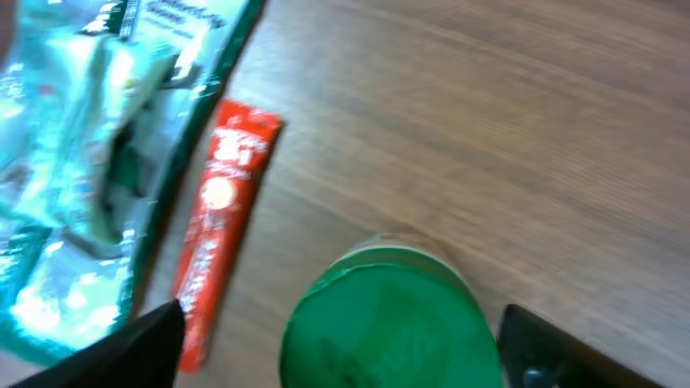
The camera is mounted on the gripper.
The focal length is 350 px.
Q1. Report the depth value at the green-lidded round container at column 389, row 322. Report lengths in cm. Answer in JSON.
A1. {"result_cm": 9.9}

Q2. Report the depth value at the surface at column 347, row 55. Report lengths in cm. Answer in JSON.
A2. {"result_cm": 18.8}

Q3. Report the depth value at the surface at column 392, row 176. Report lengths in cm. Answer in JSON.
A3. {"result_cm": 18.3}

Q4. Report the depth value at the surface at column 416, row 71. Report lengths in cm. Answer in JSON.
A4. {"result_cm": 18.1}

